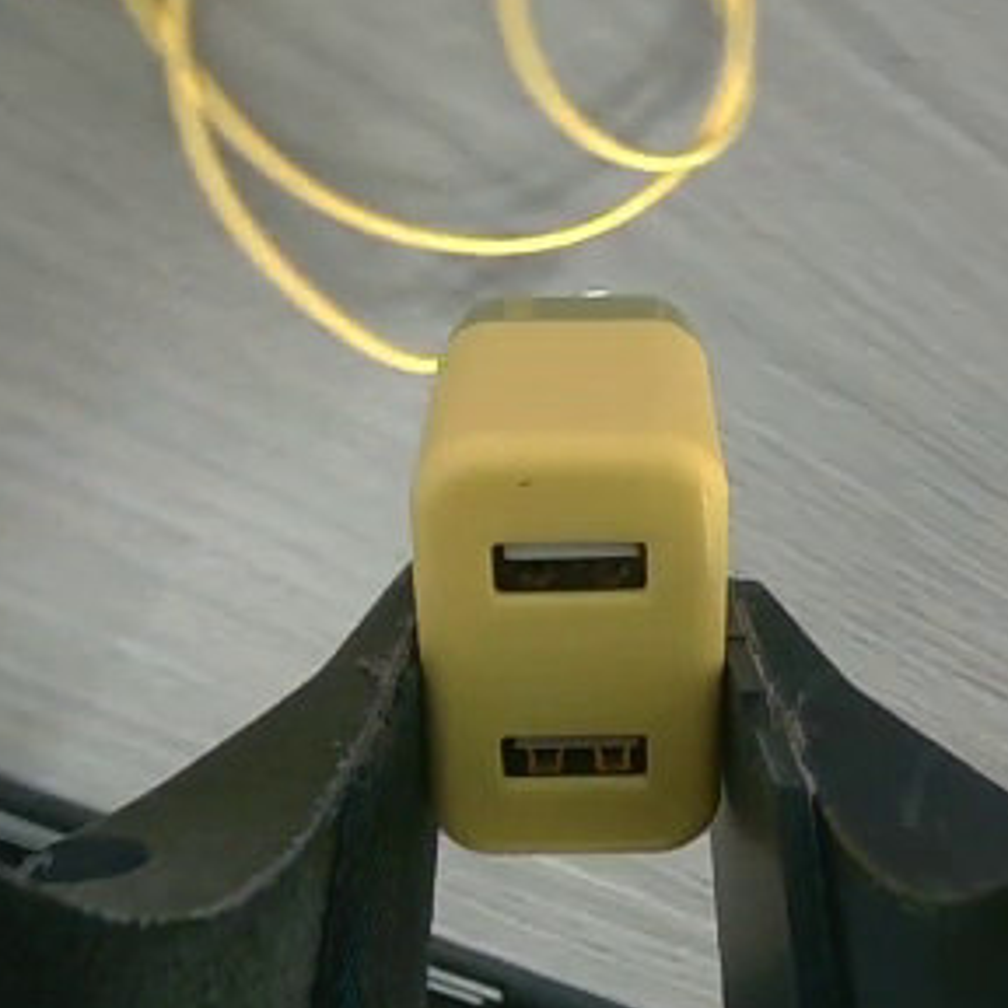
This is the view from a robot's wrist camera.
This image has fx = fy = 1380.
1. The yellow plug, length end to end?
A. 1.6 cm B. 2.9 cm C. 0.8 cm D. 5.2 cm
D. 5.2 cm
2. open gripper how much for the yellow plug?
2.6 cm
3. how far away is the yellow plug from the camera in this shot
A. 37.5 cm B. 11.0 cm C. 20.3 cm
B. 11.0 cm
